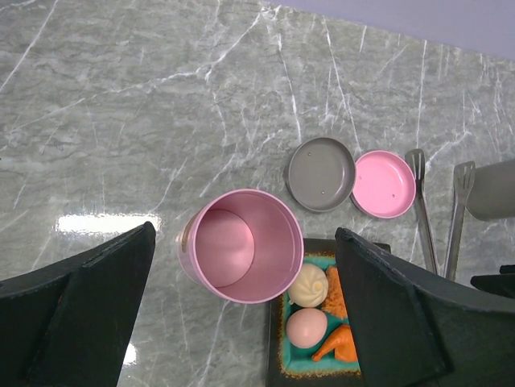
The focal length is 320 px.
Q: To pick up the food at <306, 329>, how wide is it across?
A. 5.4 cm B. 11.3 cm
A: A.
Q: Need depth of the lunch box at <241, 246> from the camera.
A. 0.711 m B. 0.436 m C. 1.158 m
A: B.
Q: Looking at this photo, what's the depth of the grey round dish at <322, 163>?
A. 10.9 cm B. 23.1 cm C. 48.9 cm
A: C.
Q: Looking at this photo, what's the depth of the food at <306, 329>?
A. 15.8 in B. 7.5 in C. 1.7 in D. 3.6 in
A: A.
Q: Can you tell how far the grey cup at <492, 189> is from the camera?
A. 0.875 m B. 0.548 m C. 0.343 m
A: B.
